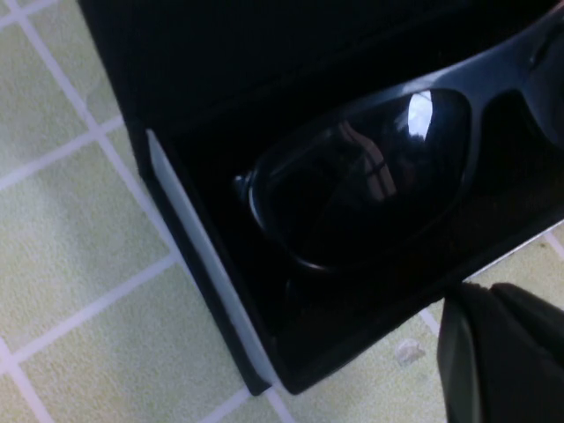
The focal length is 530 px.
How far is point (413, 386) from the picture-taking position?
5.47 inches

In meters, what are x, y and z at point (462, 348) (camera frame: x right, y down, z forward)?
(0.031, 0.022, 0.092)

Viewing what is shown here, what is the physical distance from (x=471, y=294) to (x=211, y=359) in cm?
6.5

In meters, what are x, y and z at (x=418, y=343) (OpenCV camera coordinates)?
(0.037, 0.033, 0.141)

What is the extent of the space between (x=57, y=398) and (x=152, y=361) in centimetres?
2.3

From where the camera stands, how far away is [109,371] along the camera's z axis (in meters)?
0.132

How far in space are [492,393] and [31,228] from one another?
11.4cm

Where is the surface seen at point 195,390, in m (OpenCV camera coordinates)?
(-0.021, 0.043, 0.133)

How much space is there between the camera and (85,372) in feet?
0.431

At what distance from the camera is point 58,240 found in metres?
0.137

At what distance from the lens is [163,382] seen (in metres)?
0.133

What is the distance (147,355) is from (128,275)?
0.068 feet

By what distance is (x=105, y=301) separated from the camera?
0.135m

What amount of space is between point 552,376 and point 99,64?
13.1 cm

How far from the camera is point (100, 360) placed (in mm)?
132

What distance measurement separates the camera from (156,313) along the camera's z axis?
0.136 m

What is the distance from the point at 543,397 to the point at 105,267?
0.340ft

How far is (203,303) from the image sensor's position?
0.138m
